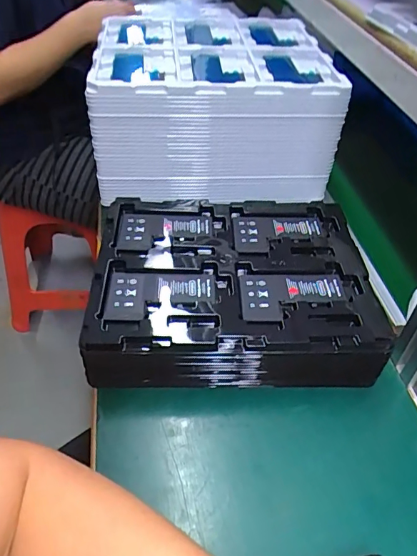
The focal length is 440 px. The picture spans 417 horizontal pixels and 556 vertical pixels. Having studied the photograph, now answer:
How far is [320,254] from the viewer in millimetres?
478

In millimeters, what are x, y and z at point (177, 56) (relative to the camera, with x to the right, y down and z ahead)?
(-43, -307, 615)

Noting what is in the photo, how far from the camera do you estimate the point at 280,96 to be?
0.549 m

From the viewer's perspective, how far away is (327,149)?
0.594 metres

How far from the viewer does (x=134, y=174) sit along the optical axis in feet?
1.936

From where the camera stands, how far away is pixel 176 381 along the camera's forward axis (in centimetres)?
41.8

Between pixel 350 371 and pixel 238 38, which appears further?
pixel 238 38

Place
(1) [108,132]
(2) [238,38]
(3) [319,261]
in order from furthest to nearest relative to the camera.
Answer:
(2) [238,38] > (1) [108,132] > (3) [319,261]

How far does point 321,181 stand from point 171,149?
21.7 cm

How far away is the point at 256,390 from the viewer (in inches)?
16.91

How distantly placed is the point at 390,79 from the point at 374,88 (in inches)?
2.50

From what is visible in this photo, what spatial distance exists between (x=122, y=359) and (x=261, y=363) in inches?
4.86

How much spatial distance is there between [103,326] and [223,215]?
20.5cm

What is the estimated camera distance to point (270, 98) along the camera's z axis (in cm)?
54.9

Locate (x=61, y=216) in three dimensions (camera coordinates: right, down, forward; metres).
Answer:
(-0.338, -0.142, 1.024)

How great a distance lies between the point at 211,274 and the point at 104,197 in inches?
9.94

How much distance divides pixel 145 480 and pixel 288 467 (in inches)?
4.76

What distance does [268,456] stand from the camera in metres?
0.384

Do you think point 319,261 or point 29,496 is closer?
point 29,496

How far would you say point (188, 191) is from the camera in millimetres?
617

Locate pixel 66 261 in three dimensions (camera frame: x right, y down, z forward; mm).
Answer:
(-504, -60, 1579)

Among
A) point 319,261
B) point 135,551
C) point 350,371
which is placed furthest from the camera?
point 319,261

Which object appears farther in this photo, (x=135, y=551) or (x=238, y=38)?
(x=238, y=38)
